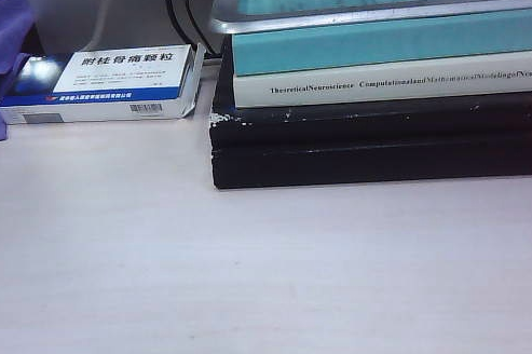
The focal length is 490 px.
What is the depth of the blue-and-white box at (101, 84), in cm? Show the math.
True size: about 19.2 cm
Endpoints: (12, 87), (199, 81)
Size in pixels = sqrt((199 - 12)^2 + (87 - 81)^2) = 187 px
Depth = focal length * true size / size in pixels = 490 * 19.2 / 187 = 50.3 cm
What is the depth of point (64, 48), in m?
0.58
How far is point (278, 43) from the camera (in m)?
0.34
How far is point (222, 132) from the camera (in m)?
0.35
